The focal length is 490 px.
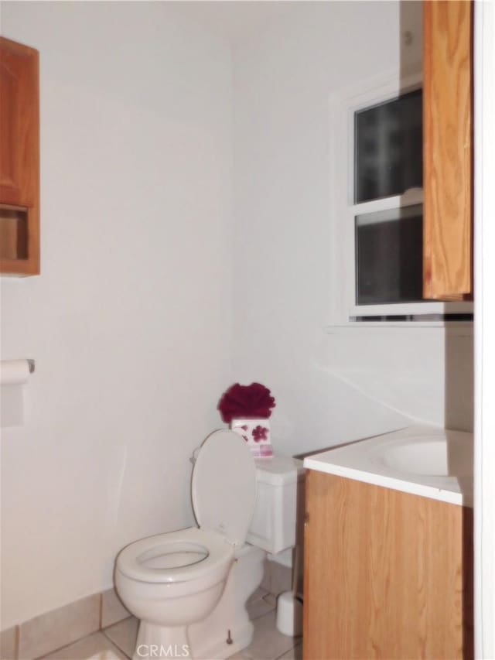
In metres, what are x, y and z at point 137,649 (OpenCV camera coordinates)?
(-0.40, 1.15, 1.77)

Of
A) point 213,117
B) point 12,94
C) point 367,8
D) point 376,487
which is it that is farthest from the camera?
point 213,117

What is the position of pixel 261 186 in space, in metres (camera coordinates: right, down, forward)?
(0.07, -0.71, 2.41)

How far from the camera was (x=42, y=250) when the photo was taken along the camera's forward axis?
1.87 meters

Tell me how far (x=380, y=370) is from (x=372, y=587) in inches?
34.6

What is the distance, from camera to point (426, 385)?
1792mm

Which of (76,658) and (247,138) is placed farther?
(247,138)

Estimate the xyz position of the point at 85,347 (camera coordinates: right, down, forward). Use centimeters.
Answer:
(-66, 7, 199)

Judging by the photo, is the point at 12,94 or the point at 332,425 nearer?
the point at 12,94

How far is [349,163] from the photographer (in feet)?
6.94

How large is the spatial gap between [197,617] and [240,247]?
165cm

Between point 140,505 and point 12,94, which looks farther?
point 140,505

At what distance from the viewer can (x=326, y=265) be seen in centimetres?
213

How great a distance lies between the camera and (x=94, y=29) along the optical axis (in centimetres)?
201

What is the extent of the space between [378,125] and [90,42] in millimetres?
1234

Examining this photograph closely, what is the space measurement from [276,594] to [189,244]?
169 centimetres

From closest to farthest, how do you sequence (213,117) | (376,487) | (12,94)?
(376,487) < (12,94) < (213,117)

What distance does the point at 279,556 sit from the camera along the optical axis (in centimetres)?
225

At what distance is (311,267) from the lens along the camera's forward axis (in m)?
2.19

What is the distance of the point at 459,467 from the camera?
1.47m

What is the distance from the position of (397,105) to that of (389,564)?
5.60 ft

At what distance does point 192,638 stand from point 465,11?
6.66 feet

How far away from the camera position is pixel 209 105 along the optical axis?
2455 millimetres
